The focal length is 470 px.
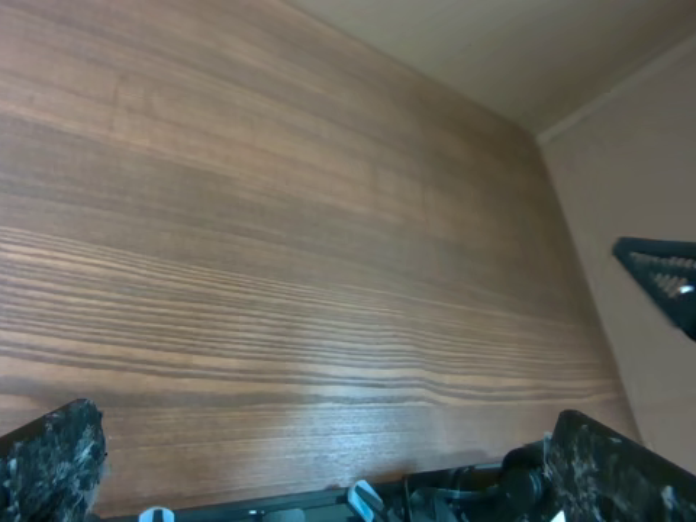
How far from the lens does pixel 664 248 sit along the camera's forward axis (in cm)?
35.1

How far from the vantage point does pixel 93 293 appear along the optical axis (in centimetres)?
41.6

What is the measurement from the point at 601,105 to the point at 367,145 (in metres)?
0.637

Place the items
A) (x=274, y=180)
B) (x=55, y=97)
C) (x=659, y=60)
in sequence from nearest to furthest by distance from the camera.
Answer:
(x=55, y=97) → (x=274, y=180) → (x=659, y=60)

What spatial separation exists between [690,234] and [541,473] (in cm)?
67.8

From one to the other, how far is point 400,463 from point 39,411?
0.374 m

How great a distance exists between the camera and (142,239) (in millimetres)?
464

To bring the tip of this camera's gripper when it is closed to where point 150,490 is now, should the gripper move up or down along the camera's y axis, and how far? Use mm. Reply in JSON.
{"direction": "down", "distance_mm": 158}

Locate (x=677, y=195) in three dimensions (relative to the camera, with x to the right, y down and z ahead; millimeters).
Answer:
(629, -126, 910)

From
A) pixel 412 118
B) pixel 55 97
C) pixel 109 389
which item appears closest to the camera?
pixel 109 389

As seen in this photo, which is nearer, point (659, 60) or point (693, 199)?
point (693, 199)

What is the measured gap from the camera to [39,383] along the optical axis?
0.365m

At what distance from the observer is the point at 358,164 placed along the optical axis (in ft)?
2.348

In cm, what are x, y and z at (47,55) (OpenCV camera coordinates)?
(-31.7, -21.6, 48.2)

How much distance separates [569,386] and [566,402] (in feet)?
0.114

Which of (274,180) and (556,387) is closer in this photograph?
(274,180)

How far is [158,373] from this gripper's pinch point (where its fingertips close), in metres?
0.376

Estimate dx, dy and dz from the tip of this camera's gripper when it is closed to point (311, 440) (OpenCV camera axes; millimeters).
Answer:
(-35, 153, 394)

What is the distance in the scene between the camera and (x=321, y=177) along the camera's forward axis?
25.80 inches

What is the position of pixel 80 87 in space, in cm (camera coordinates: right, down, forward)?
(-28.6, -18.5, 49.0)

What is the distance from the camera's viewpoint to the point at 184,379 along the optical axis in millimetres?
435

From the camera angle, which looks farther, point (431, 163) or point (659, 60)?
point (659, 60)

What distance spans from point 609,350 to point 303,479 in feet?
2.461

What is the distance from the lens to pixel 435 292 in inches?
27.69

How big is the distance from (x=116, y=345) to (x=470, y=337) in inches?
19.38

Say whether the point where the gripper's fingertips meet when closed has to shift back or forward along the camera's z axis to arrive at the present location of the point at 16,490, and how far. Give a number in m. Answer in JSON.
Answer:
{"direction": "back", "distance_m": 0.026}

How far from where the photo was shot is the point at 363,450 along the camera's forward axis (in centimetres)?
52.1
